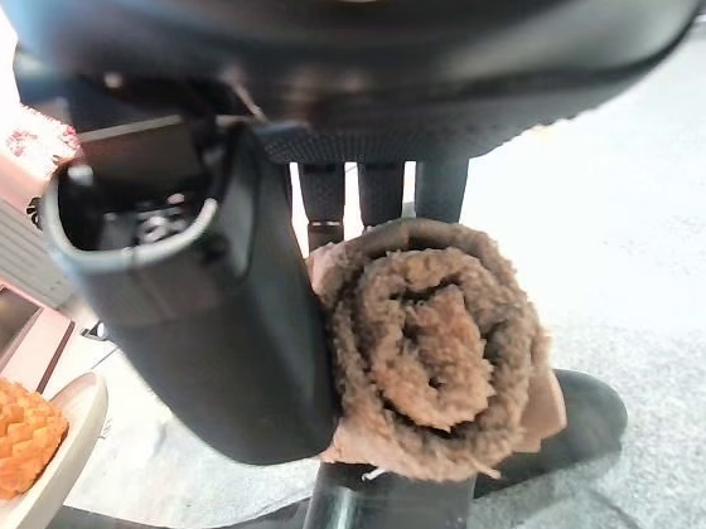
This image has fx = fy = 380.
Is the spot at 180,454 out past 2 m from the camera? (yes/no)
no
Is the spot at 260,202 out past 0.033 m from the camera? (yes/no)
yes
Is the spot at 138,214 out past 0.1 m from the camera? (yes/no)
no
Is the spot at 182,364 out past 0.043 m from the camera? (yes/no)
yes
